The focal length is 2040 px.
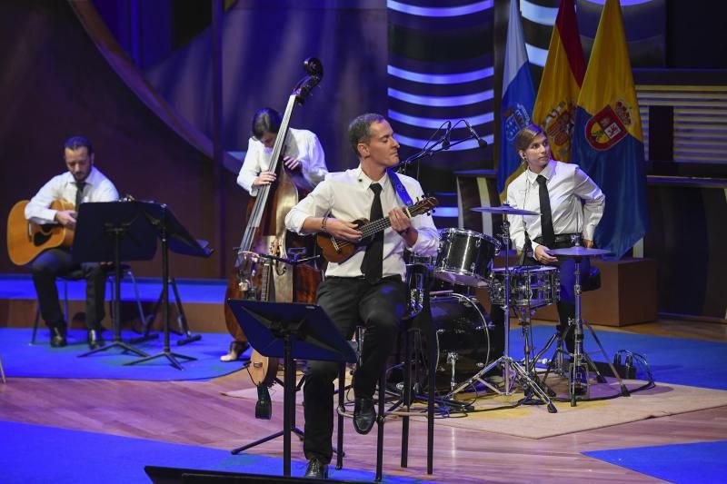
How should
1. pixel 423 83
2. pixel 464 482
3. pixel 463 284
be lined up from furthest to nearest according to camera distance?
pixel 423 83, pixel 463 284, pixel 464 482

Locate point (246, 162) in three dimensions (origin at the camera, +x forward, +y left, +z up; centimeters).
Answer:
(1318, 76, 51)

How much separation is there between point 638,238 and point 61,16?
605cm

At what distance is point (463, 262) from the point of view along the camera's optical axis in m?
10.7

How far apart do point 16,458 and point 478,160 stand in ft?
31.1

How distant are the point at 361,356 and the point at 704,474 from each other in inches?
59.1

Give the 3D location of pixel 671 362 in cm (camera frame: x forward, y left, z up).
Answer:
(1315, -199, -78)

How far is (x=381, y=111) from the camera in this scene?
1809 centimetres

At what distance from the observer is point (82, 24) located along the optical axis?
18.5m

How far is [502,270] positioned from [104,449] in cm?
269

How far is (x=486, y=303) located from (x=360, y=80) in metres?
2.82

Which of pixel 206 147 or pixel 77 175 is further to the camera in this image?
pixel 206 147

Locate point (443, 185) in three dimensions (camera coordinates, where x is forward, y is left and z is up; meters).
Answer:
(18.25, -0.72, 0.50)

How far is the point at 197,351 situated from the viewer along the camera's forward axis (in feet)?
47.5

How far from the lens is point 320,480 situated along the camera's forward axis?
4.92 m

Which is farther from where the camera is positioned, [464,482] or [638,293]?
[638,293]

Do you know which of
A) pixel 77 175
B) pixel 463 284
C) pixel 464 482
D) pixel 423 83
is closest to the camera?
pixel 464 482

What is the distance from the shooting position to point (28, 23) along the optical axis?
18609 millimetres

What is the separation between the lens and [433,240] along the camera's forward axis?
8656mm

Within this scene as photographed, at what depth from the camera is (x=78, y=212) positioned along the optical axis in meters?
13.5

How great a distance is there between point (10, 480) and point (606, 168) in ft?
27.1

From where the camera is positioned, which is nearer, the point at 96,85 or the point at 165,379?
the point at 165,379

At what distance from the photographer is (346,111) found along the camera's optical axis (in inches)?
718
